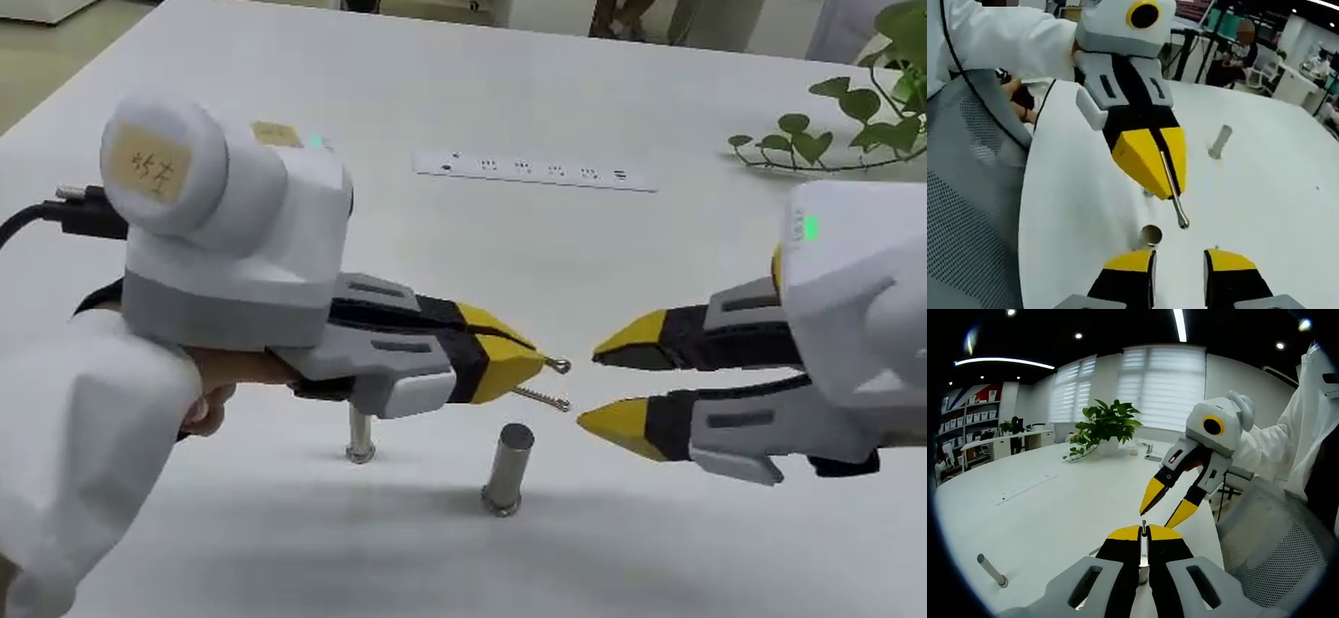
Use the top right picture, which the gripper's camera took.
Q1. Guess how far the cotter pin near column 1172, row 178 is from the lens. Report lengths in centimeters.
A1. The depth is 12.4 centimeters.

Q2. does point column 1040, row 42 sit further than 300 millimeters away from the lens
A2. No.

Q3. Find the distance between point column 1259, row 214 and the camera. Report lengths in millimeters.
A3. Depth: 258 millimeters.

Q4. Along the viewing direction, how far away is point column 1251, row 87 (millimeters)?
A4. Maybe 2148 millimeters.

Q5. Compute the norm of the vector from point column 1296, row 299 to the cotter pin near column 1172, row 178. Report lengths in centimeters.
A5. Somewhere around 26.0 centimeters.

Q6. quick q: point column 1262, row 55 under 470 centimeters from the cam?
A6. Yes.

